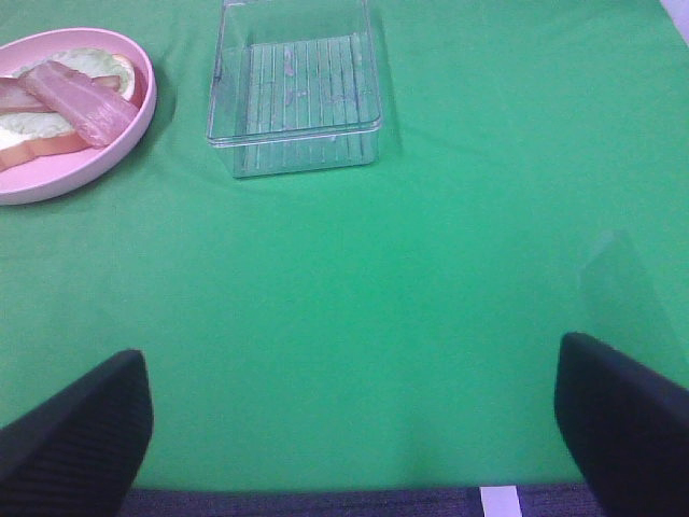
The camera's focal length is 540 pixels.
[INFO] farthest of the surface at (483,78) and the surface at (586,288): the surface at (483,78)
